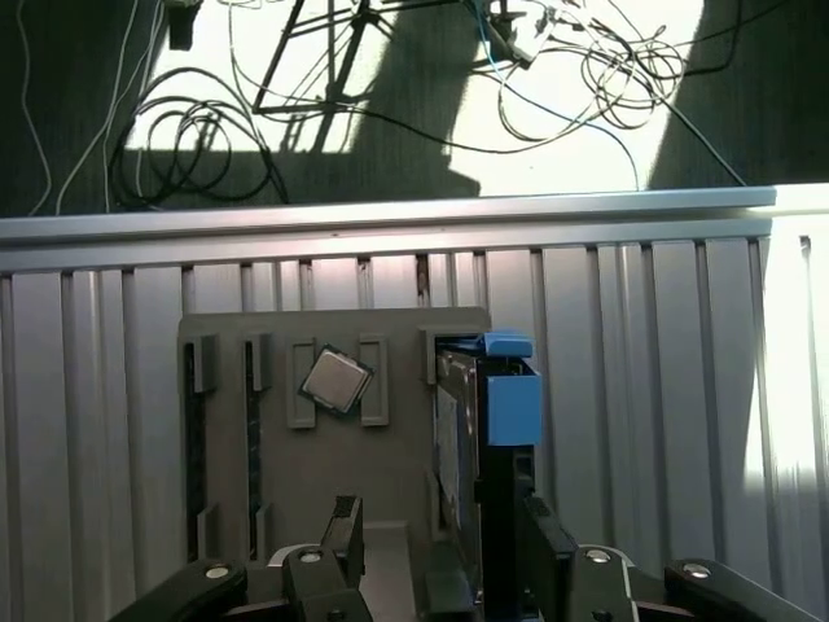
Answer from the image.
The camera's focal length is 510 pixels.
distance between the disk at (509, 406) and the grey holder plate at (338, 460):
179 mm
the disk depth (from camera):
193 mm
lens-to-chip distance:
328 mm
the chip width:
37 mm
